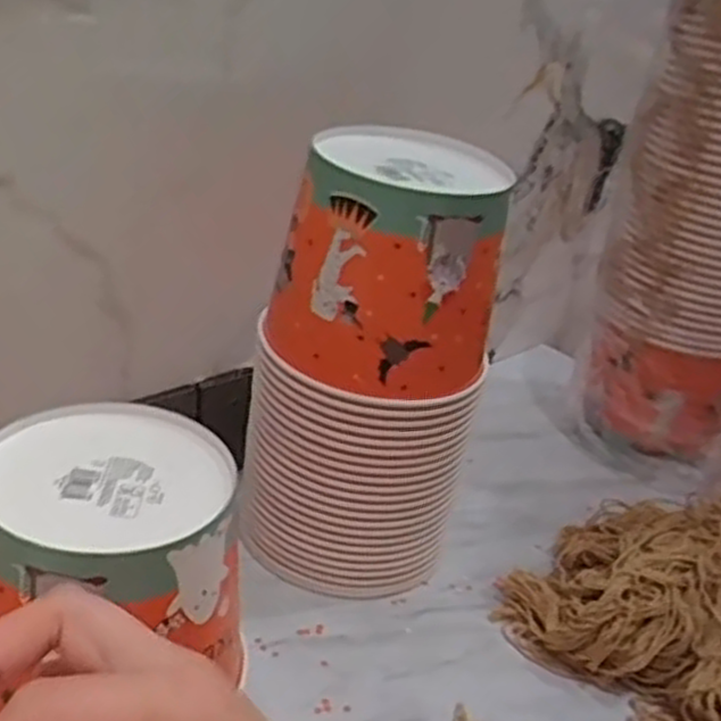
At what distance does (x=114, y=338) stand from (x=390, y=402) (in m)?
0.203

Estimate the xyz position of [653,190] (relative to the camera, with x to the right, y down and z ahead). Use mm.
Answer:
(249, -144, 785)

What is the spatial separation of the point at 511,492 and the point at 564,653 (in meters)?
0.218

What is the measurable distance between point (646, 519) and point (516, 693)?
18.6cm

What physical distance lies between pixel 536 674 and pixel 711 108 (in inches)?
18.17

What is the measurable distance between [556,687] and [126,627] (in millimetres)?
411

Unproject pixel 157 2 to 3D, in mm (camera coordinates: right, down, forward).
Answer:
(-131, -229, 575)

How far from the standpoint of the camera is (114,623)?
0.262 meters

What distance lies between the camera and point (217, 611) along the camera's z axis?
43.2 centimetres

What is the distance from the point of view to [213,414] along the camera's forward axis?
71.3 cm

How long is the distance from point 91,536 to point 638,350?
565 mm

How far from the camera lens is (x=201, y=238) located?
65.4cm

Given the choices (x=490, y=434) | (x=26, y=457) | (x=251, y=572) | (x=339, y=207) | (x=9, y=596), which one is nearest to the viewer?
(x=9, y=596)

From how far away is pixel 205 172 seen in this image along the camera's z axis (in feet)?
2.058

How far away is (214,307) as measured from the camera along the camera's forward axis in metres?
0.680

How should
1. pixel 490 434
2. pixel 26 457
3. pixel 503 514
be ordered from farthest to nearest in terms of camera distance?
pixel 490 434, pixel 503 514, pixel 26 457

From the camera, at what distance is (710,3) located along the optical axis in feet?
2.381

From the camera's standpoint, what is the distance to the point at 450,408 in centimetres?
57.9

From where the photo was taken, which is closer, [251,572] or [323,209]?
[323,209]

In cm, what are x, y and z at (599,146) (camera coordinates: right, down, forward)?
(25.6, -22.9, 99.0)

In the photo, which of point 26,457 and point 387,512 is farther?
point 387,512

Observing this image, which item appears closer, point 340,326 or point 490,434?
point 340,326

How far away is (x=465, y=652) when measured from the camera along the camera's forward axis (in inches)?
23.84
